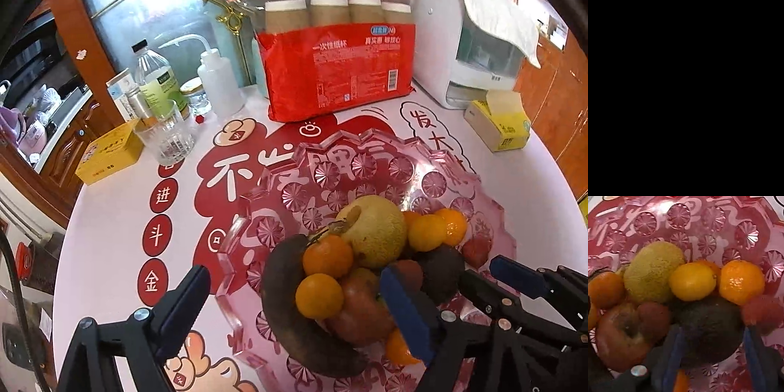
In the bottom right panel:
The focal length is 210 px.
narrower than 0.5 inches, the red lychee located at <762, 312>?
No
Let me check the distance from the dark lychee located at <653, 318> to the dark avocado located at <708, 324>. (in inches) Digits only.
1.7
